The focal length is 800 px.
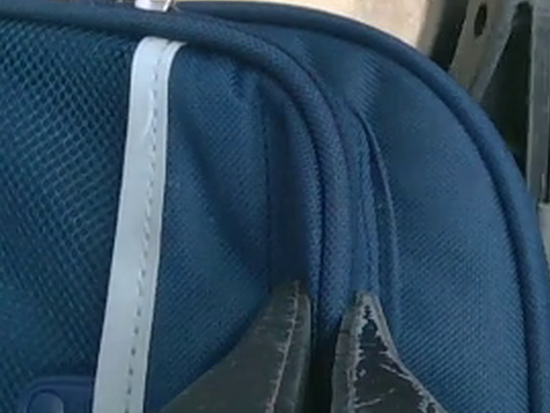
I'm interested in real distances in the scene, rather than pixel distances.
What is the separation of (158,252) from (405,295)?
52 millimetres

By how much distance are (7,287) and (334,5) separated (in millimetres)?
290

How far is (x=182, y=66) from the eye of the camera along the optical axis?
6.71 inches

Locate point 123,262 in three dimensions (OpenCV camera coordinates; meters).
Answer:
(-0.031, 0.012, 0.172)

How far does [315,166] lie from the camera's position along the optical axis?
15.5cm

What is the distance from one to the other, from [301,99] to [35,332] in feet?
0.247

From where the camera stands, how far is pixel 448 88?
0.547ft

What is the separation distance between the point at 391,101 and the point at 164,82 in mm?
49

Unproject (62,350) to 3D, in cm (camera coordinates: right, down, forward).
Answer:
(-4.4, 3.0, 17.5)

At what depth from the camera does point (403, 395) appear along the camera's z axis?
97mm

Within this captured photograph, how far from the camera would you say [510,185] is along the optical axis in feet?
0.530

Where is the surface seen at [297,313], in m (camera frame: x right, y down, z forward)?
(0.004, 0.018, 0.133)

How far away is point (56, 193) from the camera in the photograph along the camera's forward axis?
0.580 feet

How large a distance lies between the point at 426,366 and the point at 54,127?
3.73 inches

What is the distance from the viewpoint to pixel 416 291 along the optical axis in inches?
6.36

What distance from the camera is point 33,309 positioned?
7.00 inches

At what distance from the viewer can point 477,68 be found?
6.95 inches

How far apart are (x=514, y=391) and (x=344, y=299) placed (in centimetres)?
4.4
